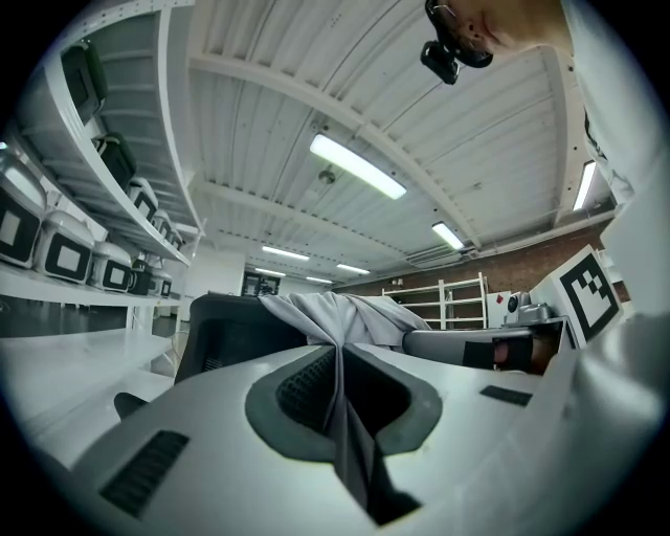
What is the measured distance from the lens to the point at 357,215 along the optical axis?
109.62 inches

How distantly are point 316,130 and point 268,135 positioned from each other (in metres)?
0.555

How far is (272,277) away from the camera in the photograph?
4.611 m

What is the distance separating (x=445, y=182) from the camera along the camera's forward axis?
178.0cm

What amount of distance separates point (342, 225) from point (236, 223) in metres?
2.420

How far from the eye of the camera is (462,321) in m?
3.089

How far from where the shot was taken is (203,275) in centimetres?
377.0

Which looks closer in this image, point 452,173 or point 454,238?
point 452,173

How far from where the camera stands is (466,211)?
2246 millimetres

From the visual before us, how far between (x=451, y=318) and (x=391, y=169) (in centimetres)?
369.0

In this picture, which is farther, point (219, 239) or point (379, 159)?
point (219, 239)

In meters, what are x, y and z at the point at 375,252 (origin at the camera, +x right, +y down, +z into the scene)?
(1.070, -0.378, 4.159)

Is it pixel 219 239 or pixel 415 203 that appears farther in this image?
pixel 219 239

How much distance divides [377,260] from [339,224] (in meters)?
2.007

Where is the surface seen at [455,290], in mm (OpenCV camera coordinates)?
(3015, 594, 3382)

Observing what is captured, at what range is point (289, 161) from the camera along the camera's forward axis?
5.781 ft

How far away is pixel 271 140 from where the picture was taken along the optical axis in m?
1.460

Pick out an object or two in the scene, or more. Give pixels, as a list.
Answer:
- garment [345,315]
- grey cloth [337,366]
- backrest [226,330]
